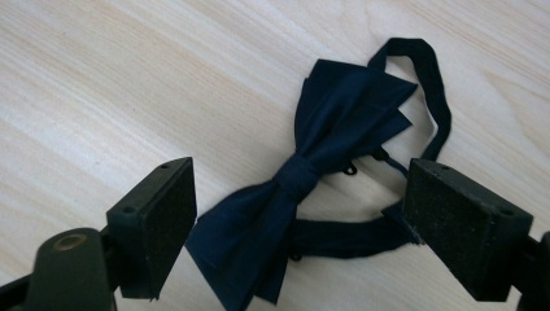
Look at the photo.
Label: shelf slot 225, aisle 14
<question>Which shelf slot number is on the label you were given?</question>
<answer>Slot 225</answer>
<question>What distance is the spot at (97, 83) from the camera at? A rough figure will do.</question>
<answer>15 cm</answer>
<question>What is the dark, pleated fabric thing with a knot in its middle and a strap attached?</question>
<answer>It is a dark navy bow tie.</answer>
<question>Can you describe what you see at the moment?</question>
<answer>A dark navy bow tie with its strap lies on a pale wood-grain surface, between the two black fingers of my gripper.</answer>
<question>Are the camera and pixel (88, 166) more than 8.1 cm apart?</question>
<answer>Yep</answer>
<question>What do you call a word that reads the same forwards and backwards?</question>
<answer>A word that reads the same in both directions is called a palindrome.</answer>
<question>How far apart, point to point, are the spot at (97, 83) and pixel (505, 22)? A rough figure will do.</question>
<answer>21 cm</answer>
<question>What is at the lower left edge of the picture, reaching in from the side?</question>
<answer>One of your gripper's black fingers</answer>
